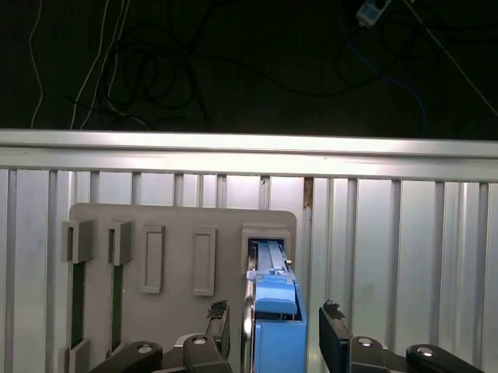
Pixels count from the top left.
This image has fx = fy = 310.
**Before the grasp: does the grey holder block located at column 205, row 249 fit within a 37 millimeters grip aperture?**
Yes.

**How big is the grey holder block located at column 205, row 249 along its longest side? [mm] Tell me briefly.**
Around 59 millimeters long.

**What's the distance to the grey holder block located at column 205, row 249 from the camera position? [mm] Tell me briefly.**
That's 267 millimeters.

